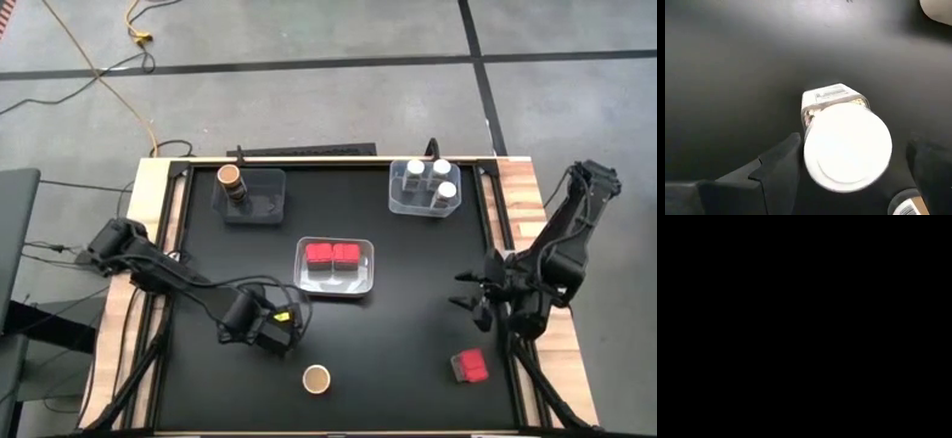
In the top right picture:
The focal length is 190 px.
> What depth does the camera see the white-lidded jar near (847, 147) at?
about 3.5 in
